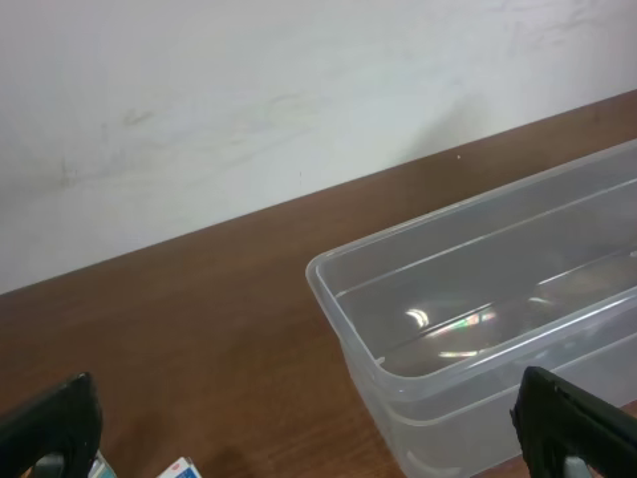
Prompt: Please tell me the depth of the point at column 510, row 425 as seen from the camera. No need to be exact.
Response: The distance between the lens and the point at column 510, row 425 is 9 in.

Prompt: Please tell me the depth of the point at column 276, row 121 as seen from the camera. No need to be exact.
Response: The distance between the lens and the point at column 276, row 121 is 23 in.

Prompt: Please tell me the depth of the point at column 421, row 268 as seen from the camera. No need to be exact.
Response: The distance between the lens and the point at column 421, row 268 is 13 in.

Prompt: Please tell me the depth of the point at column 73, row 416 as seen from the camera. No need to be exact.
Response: The distance between the lens and the point at column 73, row 416 is 3 in.

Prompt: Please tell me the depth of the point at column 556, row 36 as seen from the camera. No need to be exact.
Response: The distance between the lens and the point at column 556, row 36 is 26 in.

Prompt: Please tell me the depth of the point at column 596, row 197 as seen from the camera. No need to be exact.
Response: The distance between the lens and the point at column 596, row 197 is 14 in.

